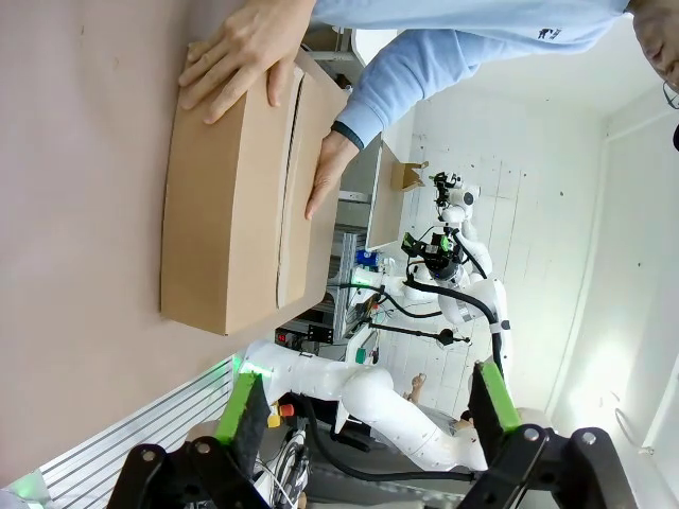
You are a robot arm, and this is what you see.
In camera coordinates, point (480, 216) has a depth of 283.4 cm.
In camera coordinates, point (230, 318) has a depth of 44.0 cm.
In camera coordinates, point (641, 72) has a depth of 165.0 cm.
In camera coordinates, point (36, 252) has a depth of 27.0 cm.
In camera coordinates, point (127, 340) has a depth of 40.3 cm.
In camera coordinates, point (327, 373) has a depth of 94.9 cm.
